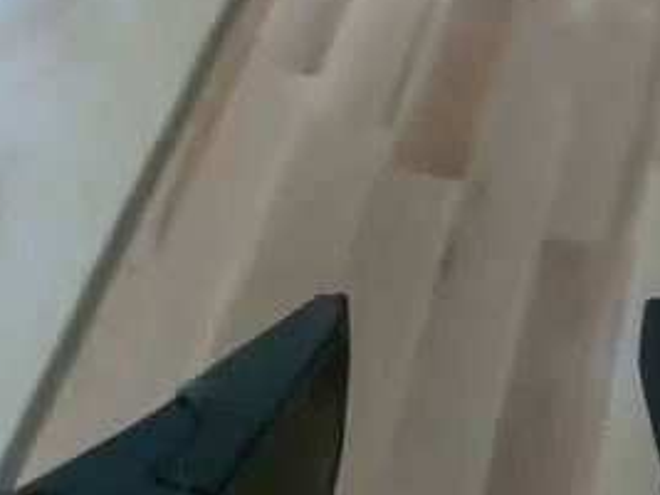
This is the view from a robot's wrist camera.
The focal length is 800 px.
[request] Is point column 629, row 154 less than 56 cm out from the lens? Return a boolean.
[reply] true
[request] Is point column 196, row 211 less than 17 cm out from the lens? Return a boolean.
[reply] false
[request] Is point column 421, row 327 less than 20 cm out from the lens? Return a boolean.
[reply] false
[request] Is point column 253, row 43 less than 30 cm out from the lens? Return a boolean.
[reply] false
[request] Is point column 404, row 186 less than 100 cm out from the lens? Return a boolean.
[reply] true
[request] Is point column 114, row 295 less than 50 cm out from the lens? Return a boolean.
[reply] true
